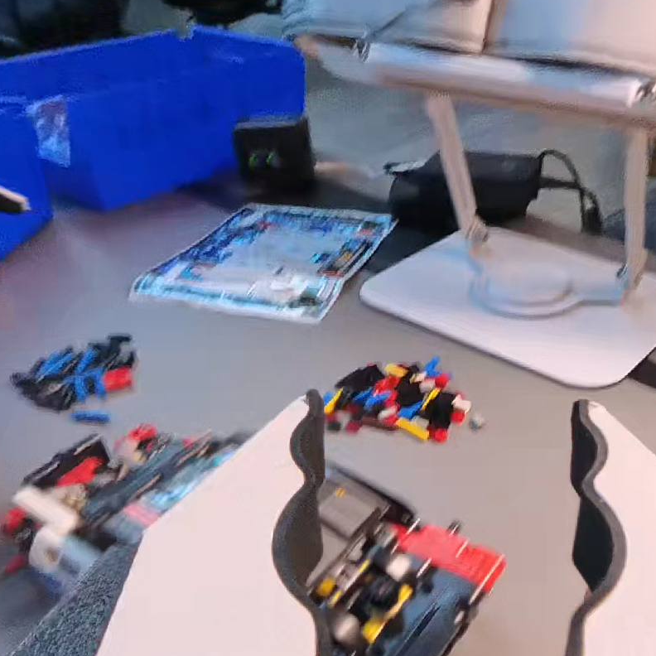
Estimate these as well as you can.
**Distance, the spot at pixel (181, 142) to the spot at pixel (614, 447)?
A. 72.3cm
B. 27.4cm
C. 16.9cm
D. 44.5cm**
A

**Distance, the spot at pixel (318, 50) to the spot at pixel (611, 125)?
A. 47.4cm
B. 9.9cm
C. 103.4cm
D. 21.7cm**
D

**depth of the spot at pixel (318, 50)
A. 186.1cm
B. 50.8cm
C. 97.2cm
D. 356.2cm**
B

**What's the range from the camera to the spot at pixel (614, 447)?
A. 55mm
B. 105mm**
B

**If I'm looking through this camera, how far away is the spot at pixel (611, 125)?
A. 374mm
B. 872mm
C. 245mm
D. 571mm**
A

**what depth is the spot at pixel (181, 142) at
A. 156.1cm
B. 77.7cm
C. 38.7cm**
B

